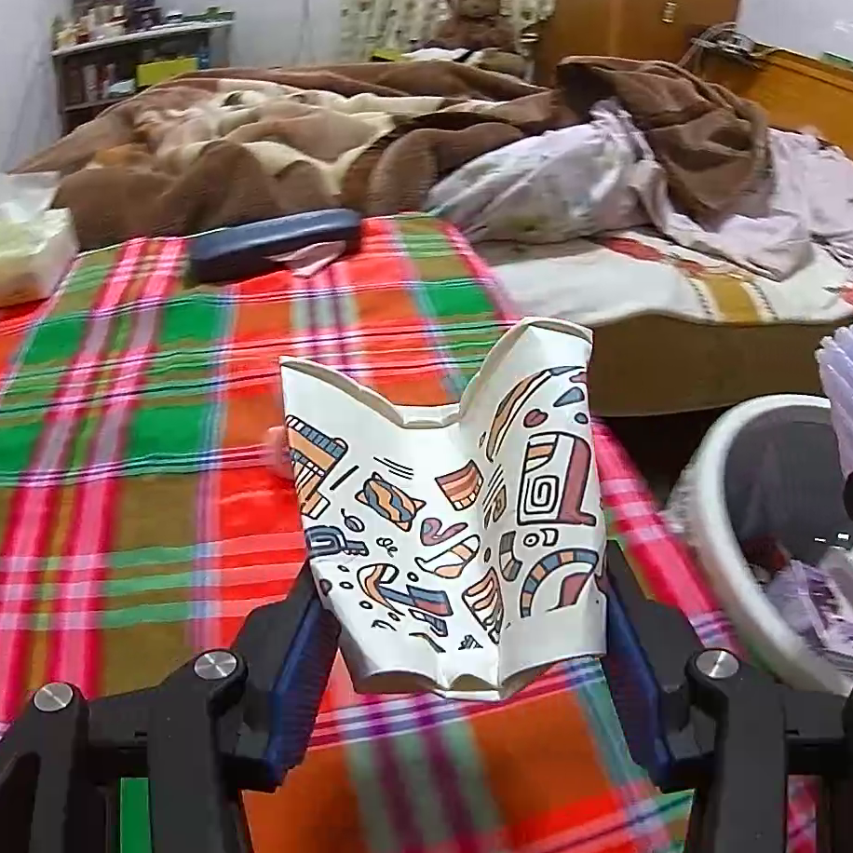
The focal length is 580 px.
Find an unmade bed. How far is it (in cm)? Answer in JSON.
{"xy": [663, 200], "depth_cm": 87.4}
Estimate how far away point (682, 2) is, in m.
1.662
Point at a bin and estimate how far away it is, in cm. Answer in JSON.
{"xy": [719, 480], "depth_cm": 27.4}
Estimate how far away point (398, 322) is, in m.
0.375
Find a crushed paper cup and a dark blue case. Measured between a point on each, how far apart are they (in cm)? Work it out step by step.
Crushed paper cup: at (453, 517), depth ≈ 11.6 cm
Dark blue case: at (272, 242), depth ≈ 40.7 cm
Offset in the image plane ≈ 20.8 cm
Depth offset = 40.7 - 11.6 = 29.1 cm
Distance = sqrt(offset in the image plane^2 + depth offset^2) = sqrt(20.8^2 + 29.1^2) = 35.8 cm
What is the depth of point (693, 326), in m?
0.705
